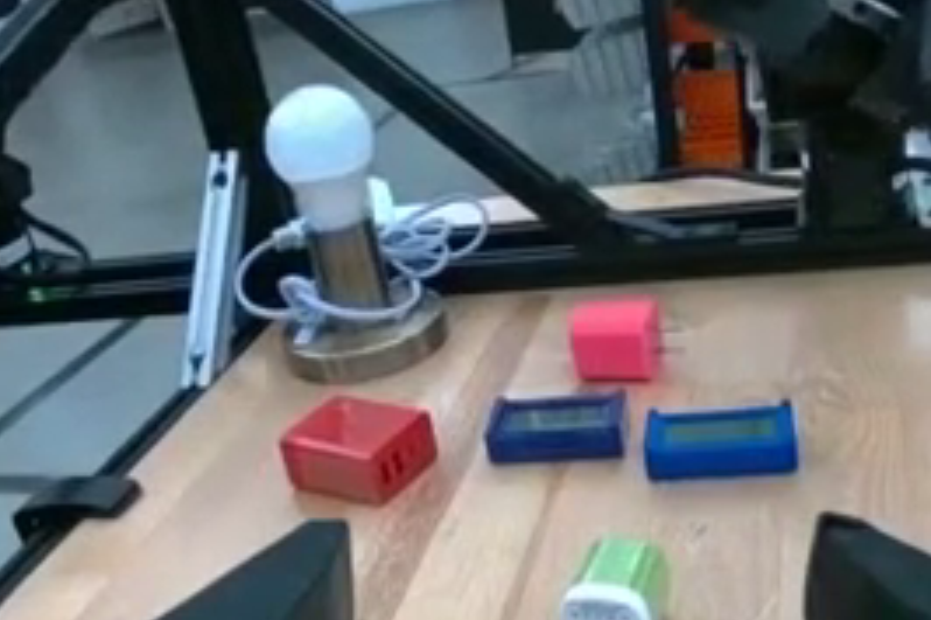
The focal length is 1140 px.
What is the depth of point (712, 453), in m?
0.467
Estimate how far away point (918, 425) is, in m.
0.479
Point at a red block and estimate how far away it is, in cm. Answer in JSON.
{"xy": [358, 446], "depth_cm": 49.9}
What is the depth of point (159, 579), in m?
0.480
